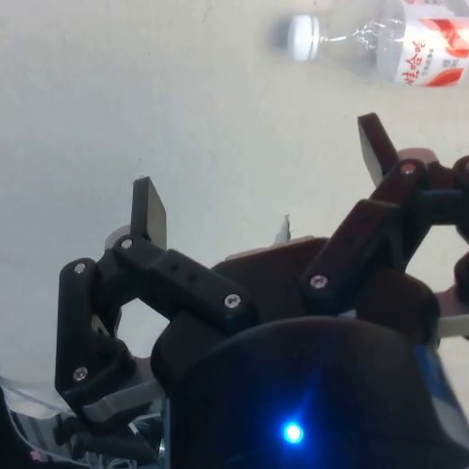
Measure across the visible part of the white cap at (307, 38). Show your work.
Physical size: about 2.2 cm
Endpoints: (288, 38), (319, 38)
Size in the image = 319 - 288 = 31 px
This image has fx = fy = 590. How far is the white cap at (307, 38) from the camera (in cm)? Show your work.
Depth = focal length * physical size / size in the image = 590 * 2.2 / 31 = 41.9 cm
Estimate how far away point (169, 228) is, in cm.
61.1
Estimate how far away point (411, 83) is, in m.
0.43
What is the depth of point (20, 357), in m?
0.77
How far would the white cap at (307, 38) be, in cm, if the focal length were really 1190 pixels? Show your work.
Depth = focal length * physical size / size in the image = 1190 * 2.2 / 31 = 84.5 cm
